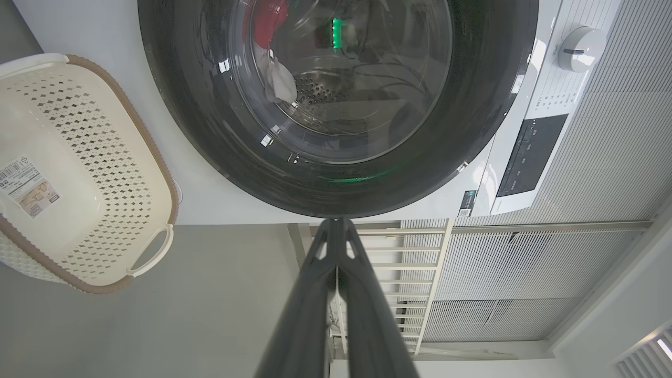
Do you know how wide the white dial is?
53mm
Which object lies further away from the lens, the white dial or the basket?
the basket
